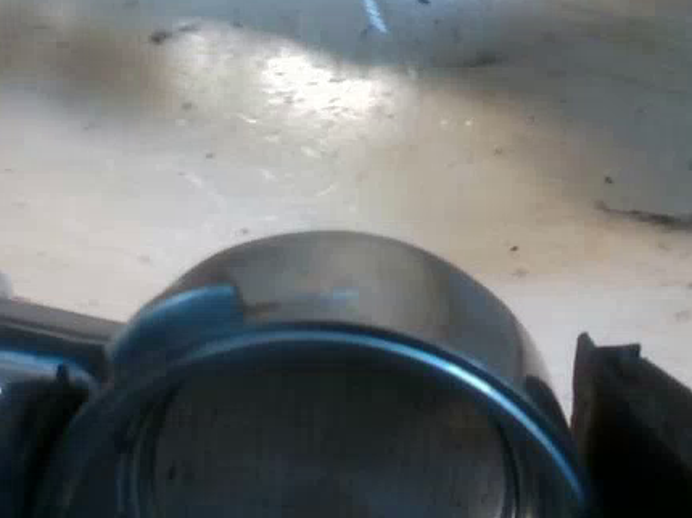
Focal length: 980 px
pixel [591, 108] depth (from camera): 20.1 cm
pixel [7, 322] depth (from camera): 12.3 cm
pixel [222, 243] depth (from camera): 23.7 cm
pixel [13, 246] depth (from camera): 25.5 cm
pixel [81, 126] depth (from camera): 23.4 cm
